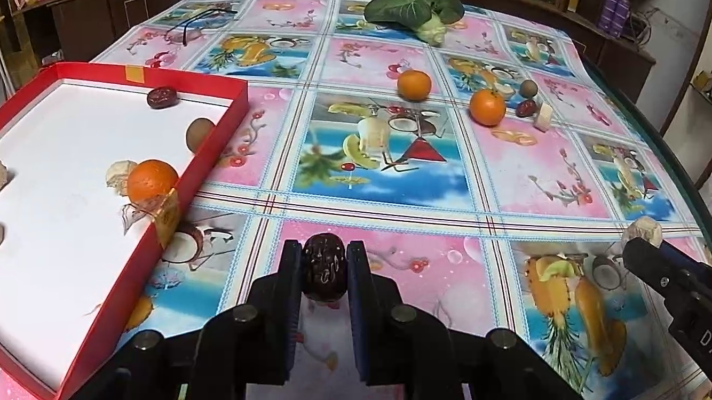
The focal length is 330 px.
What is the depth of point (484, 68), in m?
0.385
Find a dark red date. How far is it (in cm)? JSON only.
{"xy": [325, 267], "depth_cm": 10.8}
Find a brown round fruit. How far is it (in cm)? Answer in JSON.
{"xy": [199, 134], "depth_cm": 21.6}
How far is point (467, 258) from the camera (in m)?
0.176
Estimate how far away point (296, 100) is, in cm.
29.2
